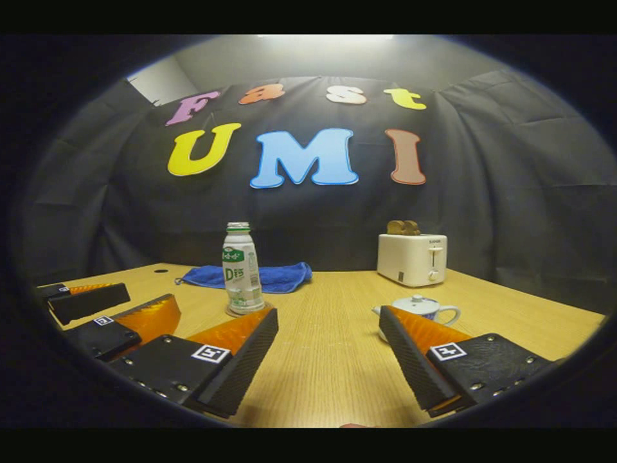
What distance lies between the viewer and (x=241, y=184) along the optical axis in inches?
26.63

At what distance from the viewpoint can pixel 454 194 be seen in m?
0.654

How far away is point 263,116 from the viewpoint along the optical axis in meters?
0.733

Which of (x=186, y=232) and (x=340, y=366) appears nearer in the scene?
(x=340, y=366)

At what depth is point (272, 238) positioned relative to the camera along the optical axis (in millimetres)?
676

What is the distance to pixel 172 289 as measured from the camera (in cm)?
41.9

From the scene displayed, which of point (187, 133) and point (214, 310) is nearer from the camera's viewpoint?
point (214, 310)

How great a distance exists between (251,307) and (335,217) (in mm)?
447

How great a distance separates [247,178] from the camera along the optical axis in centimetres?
67.7

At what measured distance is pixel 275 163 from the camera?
68.0cm

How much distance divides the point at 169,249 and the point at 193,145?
49.2 cm

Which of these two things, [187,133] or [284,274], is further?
[187,133]

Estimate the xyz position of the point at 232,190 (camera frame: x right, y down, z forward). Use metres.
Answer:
(-0.269, -0.164, 0.676)

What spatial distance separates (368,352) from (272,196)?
23.16 inches

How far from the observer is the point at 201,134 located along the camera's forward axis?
70.2 cm

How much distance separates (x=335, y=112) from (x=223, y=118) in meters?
0.495

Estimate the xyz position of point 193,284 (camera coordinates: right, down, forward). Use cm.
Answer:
(-31.5, 16.1, 47.9)
